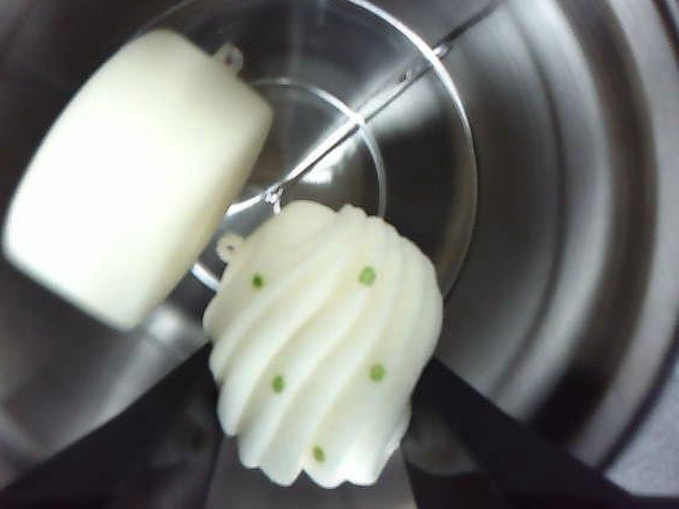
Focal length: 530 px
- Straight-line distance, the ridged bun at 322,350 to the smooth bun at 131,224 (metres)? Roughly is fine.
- That's roughly 0.04 m.
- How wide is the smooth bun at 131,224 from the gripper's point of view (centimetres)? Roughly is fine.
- It measures about 4 cm.
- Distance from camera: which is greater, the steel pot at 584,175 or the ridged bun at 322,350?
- The steel pot is further away.
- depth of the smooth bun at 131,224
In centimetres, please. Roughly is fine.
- Maybe 10 cm.
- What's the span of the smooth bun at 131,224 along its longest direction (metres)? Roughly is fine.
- My estimate is 0.06 m.
